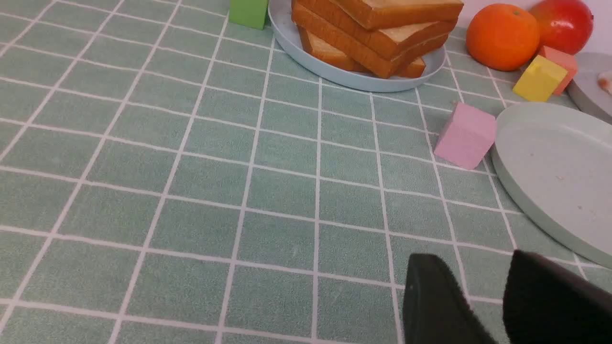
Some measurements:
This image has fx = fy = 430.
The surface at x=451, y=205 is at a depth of 31.2 centimeters.
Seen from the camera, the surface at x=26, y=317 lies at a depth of 19.1 centimeters.
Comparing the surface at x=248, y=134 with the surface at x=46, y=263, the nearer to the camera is the surface at x=46, y=263.
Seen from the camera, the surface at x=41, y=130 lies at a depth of 27.1 centimeters.
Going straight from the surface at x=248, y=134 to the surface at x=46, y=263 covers 15.1 centimeters.
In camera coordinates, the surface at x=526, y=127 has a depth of 40.6 centimeters.
